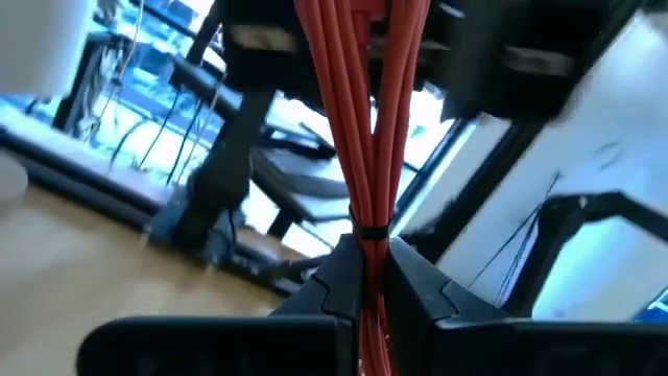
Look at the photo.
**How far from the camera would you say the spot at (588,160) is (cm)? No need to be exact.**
297 centimeters

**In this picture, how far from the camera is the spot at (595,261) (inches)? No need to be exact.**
112 inches

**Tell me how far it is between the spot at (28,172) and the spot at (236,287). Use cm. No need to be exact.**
35 centimeters

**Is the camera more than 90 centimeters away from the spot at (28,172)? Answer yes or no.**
no

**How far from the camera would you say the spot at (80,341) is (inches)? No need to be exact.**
14 inches

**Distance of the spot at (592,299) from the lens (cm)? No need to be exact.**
280 centimeters

